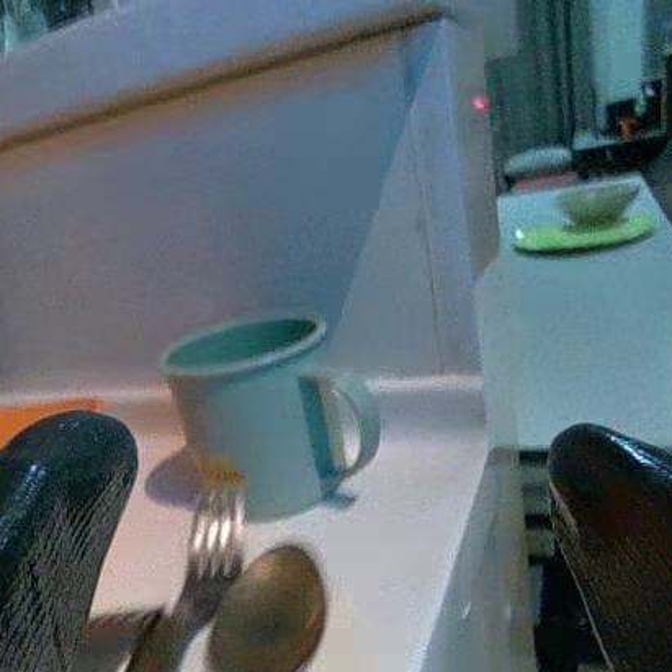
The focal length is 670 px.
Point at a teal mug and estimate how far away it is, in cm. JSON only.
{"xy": [262, 407], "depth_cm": 29.3}
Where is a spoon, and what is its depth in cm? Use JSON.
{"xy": [262, 628], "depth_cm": 24.1}
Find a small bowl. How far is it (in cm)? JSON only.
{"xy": [600, 200], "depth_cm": 108.0}
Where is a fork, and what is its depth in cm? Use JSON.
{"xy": [195, 573], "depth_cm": 28.3}
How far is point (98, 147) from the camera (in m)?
0.364
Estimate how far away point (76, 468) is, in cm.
8.1
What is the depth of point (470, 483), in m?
0.310
